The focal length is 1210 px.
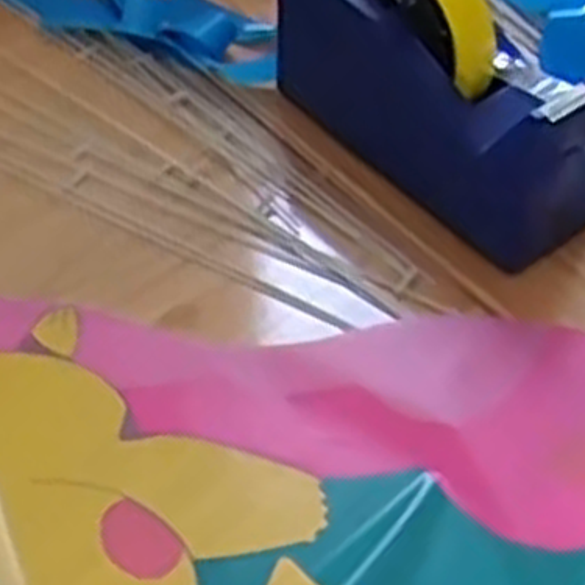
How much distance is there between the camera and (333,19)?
2.155ft

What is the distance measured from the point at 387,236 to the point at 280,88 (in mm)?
129

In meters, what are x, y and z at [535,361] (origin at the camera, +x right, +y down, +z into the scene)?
(0.122, 0.034, 0.599)

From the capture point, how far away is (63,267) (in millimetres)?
661

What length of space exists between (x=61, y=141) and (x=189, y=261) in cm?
12.2

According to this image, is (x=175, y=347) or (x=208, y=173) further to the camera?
(x=208, y=173)

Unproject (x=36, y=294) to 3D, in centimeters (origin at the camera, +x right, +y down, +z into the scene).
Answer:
(-13.7, 0.1, 65.2)

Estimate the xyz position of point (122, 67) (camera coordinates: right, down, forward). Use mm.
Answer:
(-106, -139, 763)

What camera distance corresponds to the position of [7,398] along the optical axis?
0.593 metres

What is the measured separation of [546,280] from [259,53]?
0.781ft

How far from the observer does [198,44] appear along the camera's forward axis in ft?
2.463

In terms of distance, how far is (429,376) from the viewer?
23.61 inches

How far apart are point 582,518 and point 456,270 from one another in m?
0.157

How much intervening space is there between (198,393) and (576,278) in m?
0.211

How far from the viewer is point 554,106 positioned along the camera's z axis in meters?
0.588

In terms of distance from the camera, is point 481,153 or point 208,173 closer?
point 481,153

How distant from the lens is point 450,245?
657 millimetres

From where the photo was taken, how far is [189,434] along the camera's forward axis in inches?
23.02

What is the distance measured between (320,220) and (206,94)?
12.2 centimetres

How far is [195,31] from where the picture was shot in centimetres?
75.0
